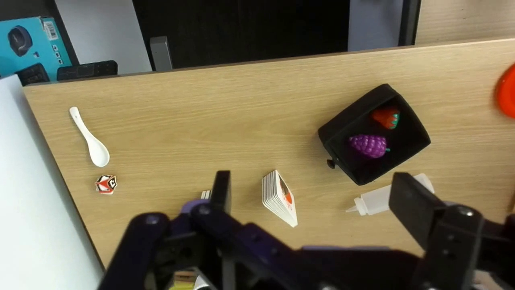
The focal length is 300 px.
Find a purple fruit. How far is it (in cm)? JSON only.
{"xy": [369, 144], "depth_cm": 61.6}
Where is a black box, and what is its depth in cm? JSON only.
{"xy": [385, 98], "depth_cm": 54.3}
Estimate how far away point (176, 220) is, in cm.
11.7
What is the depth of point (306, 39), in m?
1.30
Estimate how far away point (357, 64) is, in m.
0.58
